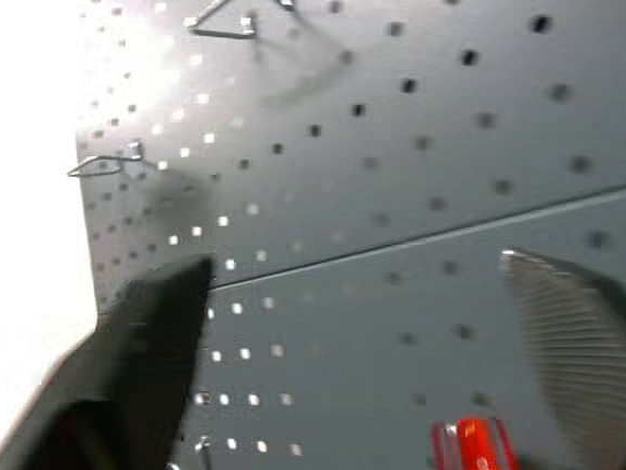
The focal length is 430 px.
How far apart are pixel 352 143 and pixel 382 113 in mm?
20

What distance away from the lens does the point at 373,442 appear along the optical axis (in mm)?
201

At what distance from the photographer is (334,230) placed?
20.6 centimetres

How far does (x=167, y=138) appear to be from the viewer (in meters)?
0.279

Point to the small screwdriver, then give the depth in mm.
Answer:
[476, 466], 139 mm

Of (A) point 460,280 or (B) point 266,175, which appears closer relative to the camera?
(A) point 460,280

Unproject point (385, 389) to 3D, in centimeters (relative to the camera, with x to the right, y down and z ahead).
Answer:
(3.3, 7.0, 19.6)

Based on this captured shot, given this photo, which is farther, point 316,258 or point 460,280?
point 316,258

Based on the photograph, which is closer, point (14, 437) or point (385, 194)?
point (14, 437)

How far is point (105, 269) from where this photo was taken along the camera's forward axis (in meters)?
0.334

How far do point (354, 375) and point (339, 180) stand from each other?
0.303 feet

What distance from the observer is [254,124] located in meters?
0.232

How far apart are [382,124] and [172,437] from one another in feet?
0.488

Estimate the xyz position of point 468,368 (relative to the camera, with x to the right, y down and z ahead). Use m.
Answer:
(0.063, 0.054, 0.174)

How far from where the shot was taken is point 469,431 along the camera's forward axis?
0.147 meters

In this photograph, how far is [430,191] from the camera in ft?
0.577

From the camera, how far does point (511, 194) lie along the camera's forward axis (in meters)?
0.157

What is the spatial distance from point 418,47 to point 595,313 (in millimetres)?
137
